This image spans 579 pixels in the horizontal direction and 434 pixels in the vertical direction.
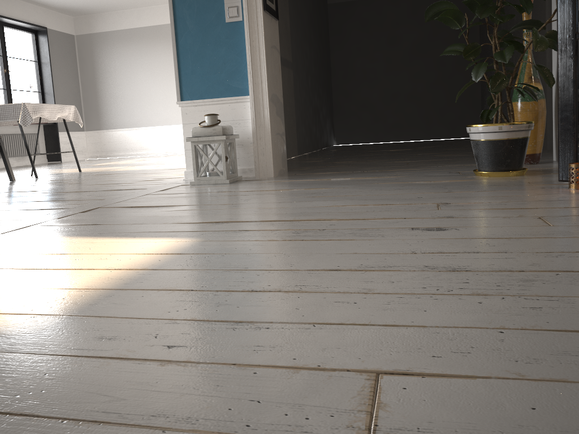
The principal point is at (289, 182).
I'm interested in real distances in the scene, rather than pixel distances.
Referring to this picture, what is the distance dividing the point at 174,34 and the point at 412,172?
1985 millimetres

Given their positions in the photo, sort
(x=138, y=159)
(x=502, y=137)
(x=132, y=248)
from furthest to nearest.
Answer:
(x=138, y=159), (x=502, y=137), (x=132, y=248)

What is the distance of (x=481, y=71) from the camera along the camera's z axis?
2.72 m

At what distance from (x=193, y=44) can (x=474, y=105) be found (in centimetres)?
657

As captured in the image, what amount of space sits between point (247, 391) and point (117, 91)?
10692mm

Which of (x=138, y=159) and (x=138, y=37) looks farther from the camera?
(x=138, y=37)

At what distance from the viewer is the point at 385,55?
9.13 metres

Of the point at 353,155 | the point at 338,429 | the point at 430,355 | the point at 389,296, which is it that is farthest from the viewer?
the point at 353,155

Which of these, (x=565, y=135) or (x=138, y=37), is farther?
(x=138, y=37)

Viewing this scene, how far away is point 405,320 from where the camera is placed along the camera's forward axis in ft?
2.73

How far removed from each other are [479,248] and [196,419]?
2.95ft

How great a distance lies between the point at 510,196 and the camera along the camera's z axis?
6.75 ft

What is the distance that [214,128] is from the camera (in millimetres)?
3365

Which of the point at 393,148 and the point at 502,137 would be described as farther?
the point at 393,148

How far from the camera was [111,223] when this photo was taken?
202 cm

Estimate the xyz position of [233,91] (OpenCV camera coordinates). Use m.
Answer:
(-0.41, -0.66, 3.64)

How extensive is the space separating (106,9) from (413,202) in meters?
9.75

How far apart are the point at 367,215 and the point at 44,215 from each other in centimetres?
157

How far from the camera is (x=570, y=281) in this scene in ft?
3.20

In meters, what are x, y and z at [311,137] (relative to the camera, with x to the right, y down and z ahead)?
(0.32, -0.67, 7.28)

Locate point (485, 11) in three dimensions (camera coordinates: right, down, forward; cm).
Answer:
(105, -92, 267)

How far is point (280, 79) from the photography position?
12.8ft

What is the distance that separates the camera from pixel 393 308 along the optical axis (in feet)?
2.91
